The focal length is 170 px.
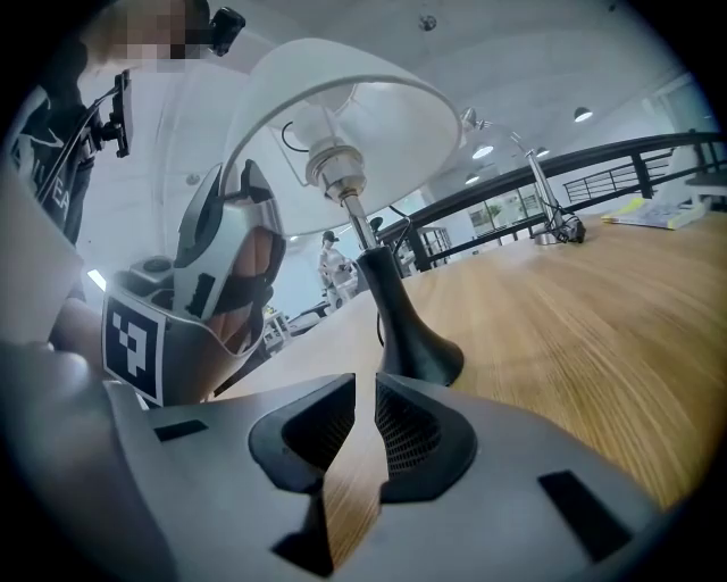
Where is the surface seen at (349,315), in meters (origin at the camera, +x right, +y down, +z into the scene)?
(-0.046, 0.082, 0.539)

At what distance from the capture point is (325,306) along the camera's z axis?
1.324 meters

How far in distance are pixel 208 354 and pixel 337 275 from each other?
2.341m

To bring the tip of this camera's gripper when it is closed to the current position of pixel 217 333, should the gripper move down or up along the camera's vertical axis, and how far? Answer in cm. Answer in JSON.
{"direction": "up", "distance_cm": 2.9}

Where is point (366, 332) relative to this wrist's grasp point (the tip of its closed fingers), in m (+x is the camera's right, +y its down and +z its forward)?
(0.012, 0.035, 0.238)

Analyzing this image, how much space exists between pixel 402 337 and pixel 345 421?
0.091m

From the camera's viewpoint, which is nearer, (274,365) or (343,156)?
(343,156)

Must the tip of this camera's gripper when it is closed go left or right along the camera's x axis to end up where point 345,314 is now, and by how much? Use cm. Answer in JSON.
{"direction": "left", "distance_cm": 5.3}

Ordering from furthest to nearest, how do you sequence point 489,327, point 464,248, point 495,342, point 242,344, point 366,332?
point 464,248
point 366,332
point 489,327
point 495,342
point 242,344

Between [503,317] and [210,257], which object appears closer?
[210,257]

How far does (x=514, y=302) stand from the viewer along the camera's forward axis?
7.69 inches

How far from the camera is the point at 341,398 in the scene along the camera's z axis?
0.084m

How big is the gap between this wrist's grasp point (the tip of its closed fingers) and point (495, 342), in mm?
154

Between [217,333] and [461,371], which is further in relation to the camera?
[461,371]

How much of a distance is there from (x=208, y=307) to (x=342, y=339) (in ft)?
1.026

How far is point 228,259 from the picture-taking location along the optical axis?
70 millimetres

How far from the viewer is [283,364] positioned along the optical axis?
35.3 centimetres

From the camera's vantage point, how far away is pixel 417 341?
0.504ft

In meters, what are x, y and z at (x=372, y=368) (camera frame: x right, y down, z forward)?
(0.011, 0.104, 0.214)

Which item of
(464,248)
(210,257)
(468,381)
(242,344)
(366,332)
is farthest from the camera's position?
(464,248)

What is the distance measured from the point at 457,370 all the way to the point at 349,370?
0.482 ft

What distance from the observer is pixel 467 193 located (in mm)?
644

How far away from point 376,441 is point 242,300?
14.2 cm

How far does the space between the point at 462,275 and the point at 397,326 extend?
0.354 meters

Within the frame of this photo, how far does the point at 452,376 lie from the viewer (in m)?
0.136

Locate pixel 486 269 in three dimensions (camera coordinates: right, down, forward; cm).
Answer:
(30.4, -4.9, 37.1)

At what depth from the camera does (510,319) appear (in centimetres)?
17.0
